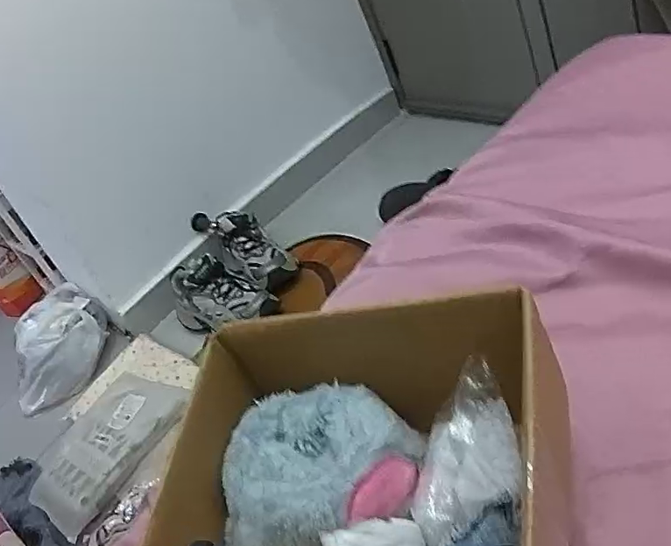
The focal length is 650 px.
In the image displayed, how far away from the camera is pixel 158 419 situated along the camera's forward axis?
41.05 inches

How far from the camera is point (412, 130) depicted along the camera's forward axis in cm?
164.0

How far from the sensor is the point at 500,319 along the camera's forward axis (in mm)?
269

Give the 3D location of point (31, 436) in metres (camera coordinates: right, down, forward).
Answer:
(-0.651, 0.323, 1.252)

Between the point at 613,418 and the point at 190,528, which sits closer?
the point at 190,528

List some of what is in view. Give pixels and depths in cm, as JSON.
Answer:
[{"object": "cardboard box", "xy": [545, 381], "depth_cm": 24.0}, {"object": "blue-grey plush toy", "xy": [308, 469], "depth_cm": 26.1}]

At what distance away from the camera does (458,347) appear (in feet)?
0.930

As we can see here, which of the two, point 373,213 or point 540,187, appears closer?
point 540,187

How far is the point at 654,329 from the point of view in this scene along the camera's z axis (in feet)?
1.074

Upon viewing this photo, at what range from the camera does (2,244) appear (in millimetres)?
1585

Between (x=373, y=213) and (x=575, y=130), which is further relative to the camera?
(x=373, y=213)

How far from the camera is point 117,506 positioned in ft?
3.104

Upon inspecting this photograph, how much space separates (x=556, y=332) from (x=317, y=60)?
4.320ft

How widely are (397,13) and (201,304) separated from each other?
34.16 inches

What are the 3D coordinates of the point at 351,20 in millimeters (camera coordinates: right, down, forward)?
(37, -643, 1572)

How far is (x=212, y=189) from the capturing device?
1447 millimetres

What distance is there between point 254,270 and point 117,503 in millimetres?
514

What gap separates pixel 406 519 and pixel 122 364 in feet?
3.710
